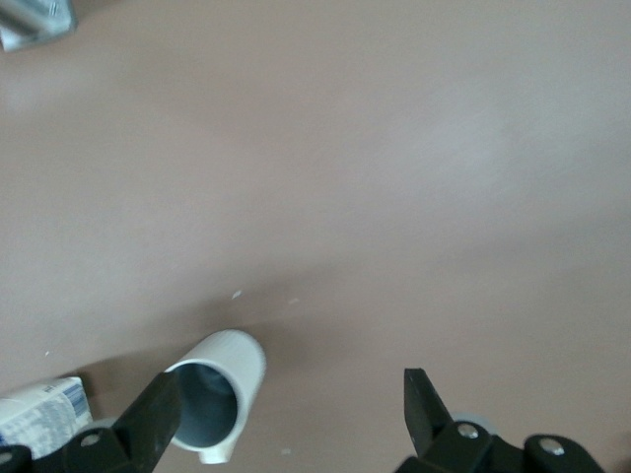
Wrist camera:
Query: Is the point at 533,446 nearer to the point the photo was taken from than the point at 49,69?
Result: Yes.
